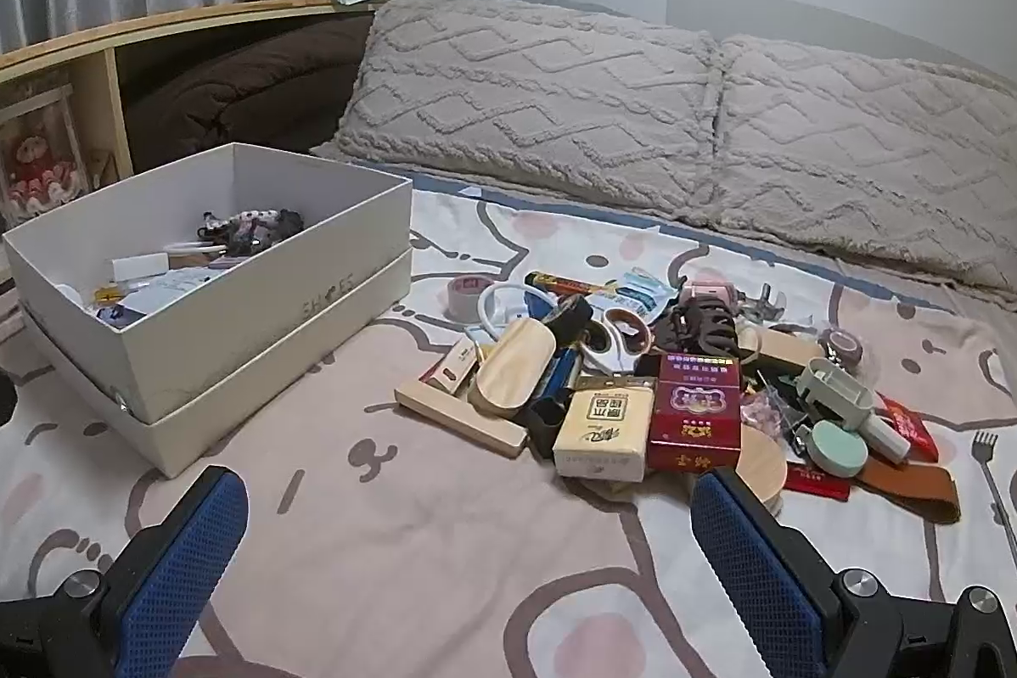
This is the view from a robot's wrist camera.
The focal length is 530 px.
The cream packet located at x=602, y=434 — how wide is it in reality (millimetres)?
approx. 51 mm

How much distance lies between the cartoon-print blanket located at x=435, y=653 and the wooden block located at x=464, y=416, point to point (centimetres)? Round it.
approx. 17 cm

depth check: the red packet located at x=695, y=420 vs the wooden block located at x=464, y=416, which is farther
the wooden block

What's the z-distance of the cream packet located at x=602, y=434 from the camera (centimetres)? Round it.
approx. 29 cm

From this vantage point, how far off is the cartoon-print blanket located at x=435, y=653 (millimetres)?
approx. 212 mm

